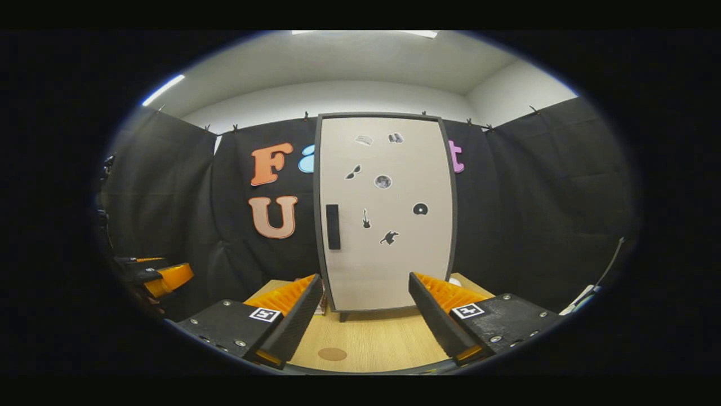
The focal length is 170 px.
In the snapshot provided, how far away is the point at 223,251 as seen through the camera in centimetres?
82.4

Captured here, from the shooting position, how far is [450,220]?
45.9 cm

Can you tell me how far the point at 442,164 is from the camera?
0.442m

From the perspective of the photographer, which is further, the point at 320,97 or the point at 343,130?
the point at 320,97

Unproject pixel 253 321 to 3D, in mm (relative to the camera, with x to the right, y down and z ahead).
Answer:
(-57, 62, 56)

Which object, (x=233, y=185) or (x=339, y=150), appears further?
(x=233, y=185)

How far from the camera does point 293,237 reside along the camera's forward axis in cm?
91.9

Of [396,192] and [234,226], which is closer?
[396,192]

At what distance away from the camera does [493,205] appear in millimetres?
956

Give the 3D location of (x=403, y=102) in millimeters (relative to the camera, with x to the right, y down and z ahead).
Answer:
(331, -1016, 995)

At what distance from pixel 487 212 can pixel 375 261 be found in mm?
1013

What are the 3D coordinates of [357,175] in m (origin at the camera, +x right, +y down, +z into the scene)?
(-0.009, -0.124, 0.446)

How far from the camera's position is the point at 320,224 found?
0.455 metres

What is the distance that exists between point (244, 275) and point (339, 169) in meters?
1.110

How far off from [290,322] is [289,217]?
0.895 meters

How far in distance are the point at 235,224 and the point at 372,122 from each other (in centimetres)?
101.8

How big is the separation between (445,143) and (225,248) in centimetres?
134.5

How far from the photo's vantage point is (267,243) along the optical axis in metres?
0.920

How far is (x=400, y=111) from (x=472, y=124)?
61.7 cm

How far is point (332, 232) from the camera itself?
1.489ft

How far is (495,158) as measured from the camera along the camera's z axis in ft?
2.929
